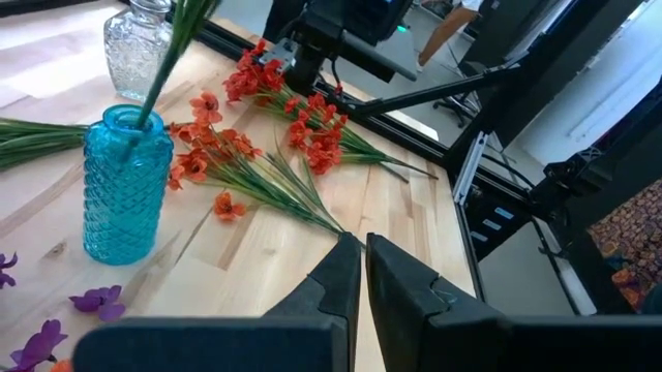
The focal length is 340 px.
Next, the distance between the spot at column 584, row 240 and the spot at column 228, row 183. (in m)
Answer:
2.991 metres.
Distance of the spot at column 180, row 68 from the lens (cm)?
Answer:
53.7 centimetres.
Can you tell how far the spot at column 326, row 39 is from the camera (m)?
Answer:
0.590 metres.
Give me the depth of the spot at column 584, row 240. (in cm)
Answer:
254.2 centimetres.
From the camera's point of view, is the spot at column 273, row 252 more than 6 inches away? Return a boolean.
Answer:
True
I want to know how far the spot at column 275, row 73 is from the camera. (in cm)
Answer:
57.0 centimetres.
